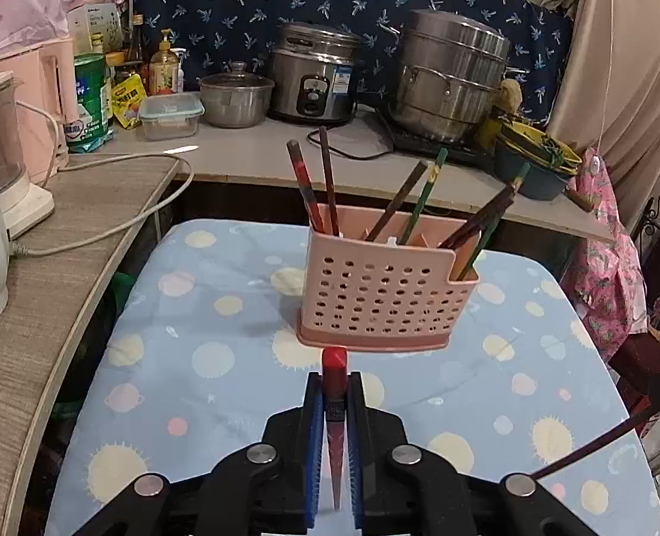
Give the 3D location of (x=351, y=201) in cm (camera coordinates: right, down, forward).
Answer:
(4.1, -12.8, 70.0)

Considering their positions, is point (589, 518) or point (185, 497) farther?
point (589, 518)

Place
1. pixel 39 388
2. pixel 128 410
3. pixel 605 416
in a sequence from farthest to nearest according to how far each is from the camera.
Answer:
pixel 605 416
pixel 128 410
pixel 39 388

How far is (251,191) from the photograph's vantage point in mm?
701

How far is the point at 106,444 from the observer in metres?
0.27

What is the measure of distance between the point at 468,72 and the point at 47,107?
843mm

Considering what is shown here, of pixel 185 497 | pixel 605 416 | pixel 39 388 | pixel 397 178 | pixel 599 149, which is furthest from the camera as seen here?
pixel 599 149

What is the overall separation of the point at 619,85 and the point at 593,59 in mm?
147

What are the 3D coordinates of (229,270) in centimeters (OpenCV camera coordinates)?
(-13.5, 0.2, 48.2)

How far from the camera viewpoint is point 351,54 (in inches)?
31.76

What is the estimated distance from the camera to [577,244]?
0.90 m

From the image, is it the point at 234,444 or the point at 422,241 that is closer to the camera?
the point at 234,444

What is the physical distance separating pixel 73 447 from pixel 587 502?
21.00 inches

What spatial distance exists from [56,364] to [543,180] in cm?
96.2

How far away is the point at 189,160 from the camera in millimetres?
652

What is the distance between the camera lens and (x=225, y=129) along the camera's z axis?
0.81 metres

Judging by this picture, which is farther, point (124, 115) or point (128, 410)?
point (124, 115)

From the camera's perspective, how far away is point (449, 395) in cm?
37.1

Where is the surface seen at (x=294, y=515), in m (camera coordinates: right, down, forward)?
(-0.007, 0.049, 0.060)

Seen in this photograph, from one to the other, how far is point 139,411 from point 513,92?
109.7 centimetres

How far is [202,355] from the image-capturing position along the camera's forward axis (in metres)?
0.37

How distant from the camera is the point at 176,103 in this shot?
73.6cm

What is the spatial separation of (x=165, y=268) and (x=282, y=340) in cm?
19.9
